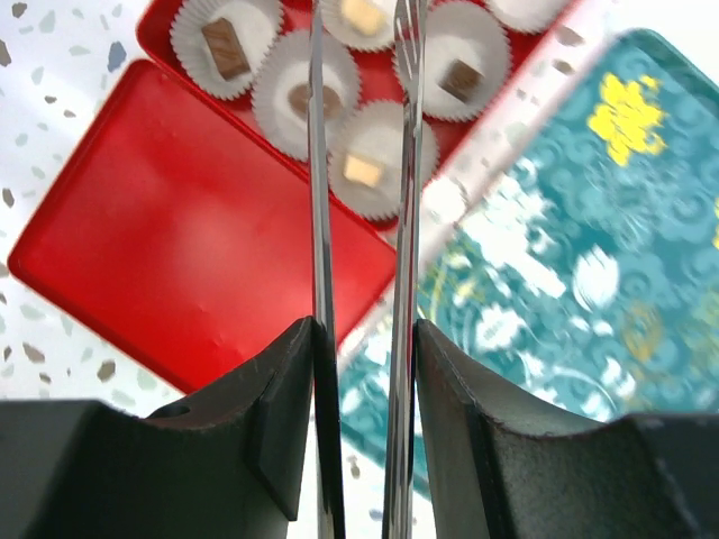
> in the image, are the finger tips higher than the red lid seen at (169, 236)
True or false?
False
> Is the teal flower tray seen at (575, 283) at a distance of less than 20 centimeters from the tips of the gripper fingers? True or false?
False
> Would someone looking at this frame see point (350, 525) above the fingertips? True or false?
False
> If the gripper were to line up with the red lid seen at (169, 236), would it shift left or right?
Left
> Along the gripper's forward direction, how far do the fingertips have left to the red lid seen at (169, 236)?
About 16.3 centimeters
